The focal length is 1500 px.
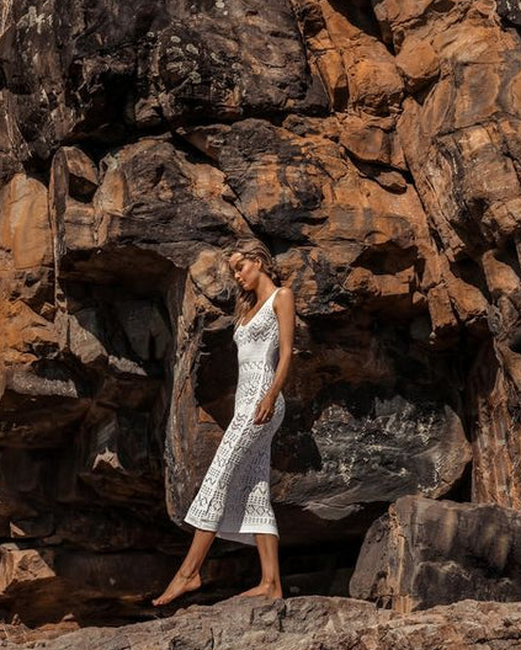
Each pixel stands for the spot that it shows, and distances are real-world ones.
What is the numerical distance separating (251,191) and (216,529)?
8.04ft

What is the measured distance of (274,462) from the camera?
33.8 ft

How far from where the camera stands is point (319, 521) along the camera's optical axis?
1048cm

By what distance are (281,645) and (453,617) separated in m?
0.86

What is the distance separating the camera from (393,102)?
34.4 feet

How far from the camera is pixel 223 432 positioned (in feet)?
33.6

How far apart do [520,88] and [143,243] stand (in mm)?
2706

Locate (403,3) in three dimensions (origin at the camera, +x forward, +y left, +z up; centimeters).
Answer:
(1036, -99, 223)

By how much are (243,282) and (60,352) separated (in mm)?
2566

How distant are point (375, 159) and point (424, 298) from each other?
1.02 m

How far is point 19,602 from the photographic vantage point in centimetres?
1220

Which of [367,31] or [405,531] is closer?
[405,531]

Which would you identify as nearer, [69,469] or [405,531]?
[405,531]

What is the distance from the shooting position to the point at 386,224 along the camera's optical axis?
33.1ft

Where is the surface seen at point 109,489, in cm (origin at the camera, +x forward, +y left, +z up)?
(1174, 119, -129)

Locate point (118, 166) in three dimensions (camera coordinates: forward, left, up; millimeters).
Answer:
(10440, 988, 1104)

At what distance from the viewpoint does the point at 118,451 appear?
445 inches

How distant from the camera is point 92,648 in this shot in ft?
24.6

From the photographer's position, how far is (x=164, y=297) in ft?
35.7

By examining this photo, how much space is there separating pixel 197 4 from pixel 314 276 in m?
2.17

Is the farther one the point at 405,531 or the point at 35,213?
the point at 35,213
